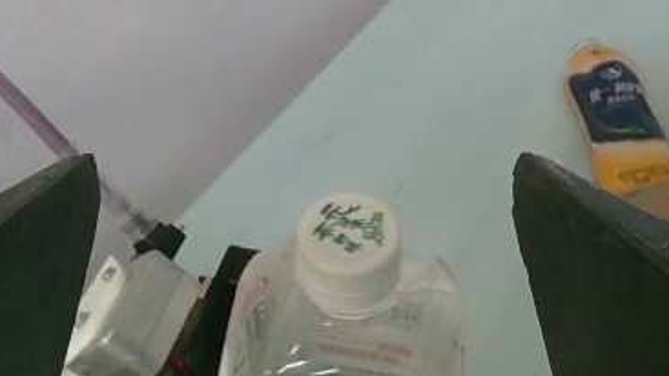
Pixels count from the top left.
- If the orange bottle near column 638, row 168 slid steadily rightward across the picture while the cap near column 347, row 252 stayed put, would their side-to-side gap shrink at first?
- no
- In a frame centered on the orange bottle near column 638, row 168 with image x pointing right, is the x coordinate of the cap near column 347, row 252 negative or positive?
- negative
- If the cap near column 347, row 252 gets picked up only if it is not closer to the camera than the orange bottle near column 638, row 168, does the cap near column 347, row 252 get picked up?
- no
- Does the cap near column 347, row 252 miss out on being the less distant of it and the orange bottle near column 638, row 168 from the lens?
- no
